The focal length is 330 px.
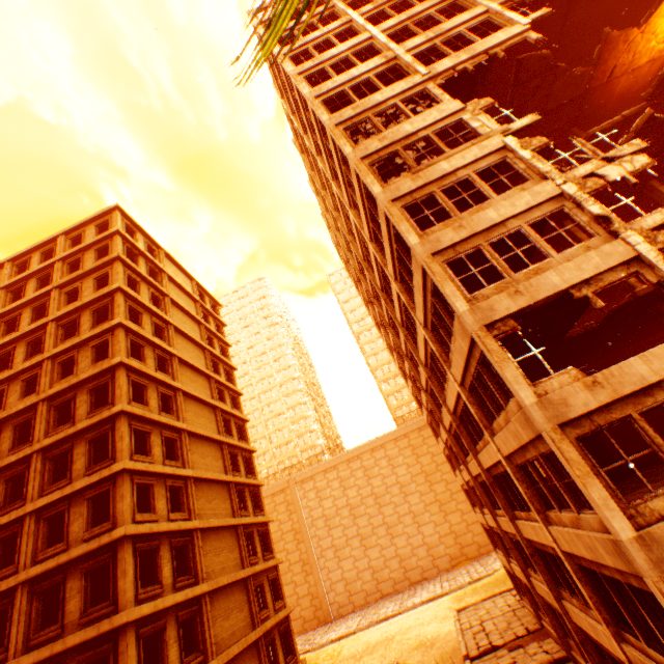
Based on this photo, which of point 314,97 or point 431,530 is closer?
point 314,97

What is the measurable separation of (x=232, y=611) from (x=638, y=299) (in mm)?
25941

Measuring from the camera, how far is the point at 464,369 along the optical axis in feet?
39.8

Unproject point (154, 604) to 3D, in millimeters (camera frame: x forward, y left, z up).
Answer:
(14125, 7570, -11587)

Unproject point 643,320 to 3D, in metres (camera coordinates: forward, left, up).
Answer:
(17.17, -16.13, 0.62)

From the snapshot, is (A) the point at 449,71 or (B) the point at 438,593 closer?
(A) the point at 449,71

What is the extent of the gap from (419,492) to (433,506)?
2437 mm

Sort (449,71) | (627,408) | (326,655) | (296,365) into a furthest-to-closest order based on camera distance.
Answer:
1. (296,365)
2. (326,655)
3. (449,71)
4. (627,408)

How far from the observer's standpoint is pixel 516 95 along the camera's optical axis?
1788 cm

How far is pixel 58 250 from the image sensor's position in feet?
85.3

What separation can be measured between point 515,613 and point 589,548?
22.7 m

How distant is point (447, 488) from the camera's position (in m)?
46.7

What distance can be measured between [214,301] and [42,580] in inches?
1114

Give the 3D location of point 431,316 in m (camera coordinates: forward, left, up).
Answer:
(13.53, -4.04, 0.61)

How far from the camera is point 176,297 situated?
30.2 metres

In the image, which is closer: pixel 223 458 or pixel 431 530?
pixel 223 458

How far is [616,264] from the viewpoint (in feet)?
30.1

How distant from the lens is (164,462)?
1906cm

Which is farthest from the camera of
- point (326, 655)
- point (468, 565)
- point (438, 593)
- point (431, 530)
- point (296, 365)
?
point (296, 365)

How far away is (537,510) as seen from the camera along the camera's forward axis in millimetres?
11102

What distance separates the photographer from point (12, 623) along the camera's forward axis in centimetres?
1427

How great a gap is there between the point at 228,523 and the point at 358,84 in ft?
87.9

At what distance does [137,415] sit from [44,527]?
614 centimetres
